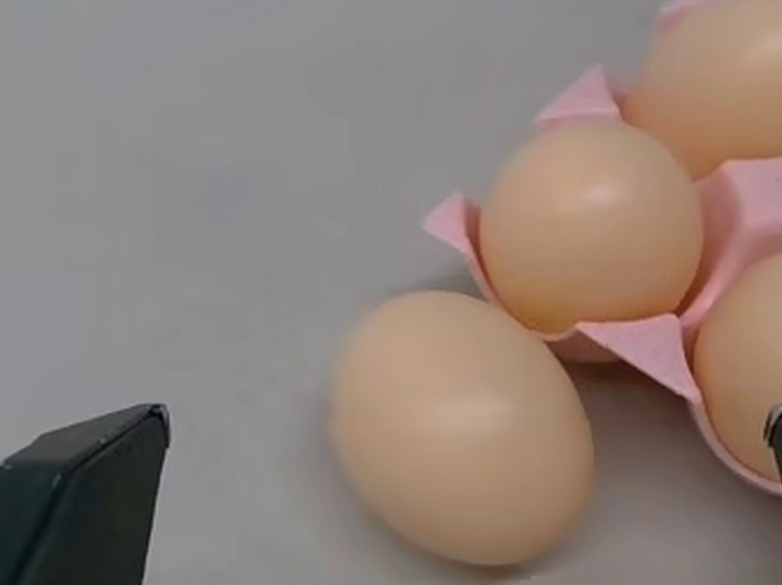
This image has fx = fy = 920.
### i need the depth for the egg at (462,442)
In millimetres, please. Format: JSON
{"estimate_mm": 131}

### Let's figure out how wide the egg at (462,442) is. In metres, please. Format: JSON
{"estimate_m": 0.044}

